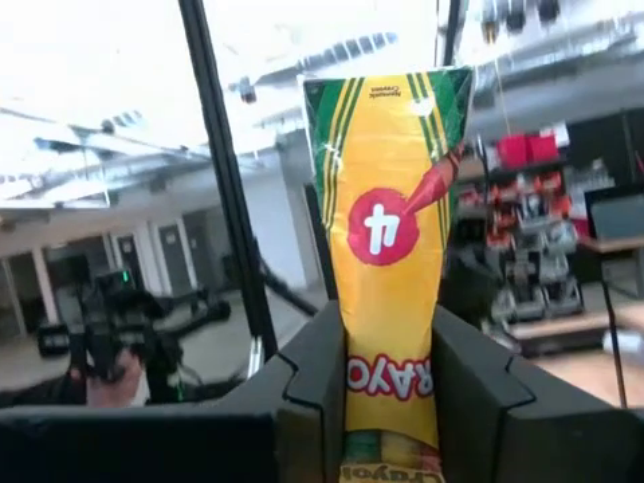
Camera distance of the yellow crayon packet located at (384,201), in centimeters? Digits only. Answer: 8.4
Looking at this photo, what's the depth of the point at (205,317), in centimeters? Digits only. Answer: 100.8
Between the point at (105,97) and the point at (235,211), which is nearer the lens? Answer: point at (235,211)
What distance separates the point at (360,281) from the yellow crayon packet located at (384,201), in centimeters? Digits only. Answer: 1.6
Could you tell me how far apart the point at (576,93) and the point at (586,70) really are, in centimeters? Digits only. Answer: 22.9
